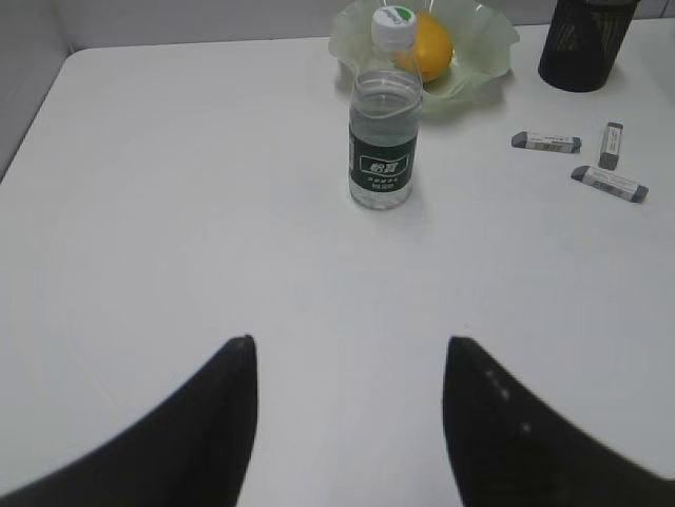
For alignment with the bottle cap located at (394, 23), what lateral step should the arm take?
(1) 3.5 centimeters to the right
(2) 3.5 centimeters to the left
1
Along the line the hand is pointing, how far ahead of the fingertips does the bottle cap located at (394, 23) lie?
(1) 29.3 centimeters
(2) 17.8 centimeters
1
